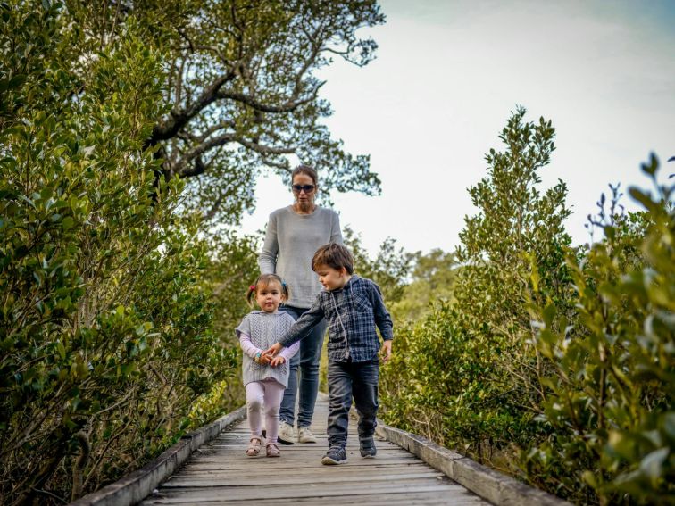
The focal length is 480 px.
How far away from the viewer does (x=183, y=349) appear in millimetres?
4027

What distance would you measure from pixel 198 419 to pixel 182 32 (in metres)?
7.35

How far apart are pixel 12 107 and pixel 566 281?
3.87m

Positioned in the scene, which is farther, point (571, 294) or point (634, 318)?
point (571, 294)

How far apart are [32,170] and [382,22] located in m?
9.77

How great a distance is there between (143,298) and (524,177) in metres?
3.41

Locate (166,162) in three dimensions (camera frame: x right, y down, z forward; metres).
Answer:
(-3.34, -1.76, 9.35)

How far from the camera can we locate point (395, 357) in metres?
6.86

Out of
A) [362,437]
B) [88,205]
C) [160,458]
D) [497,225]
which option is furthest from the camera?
[497,225]

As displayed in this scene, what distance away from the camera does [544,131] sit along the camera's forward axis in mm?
4344

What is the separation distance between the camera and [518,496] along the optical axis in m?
2.03

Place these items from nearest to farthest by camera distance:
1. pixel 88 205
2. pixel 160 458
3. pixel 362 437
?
pixel 88 205 < pixel 160 458 < pixel 362 437

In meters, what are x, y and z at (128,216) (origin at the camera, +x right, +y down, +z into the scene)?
(-1.26, -0.22, 2.87)

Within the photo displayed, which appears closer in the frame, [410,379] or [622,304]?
[622,304]

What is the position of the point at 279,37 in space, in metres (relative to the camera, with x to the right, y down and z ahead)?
(-1.26, -4.72, 10.46)

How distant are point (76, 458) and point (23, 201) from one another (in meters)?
1.79

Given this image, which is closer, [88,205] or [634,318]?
[634,318]

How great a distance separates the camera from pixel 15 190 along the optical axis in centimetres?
223

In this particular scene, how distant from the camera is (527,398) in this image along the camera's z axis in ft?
12.4

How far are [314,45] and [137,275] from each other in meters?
9.05

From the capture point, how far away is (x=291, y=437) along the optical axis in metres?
4.38

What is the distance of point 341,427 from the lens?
3381mm

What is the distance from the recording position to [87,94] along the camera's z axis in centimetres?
384
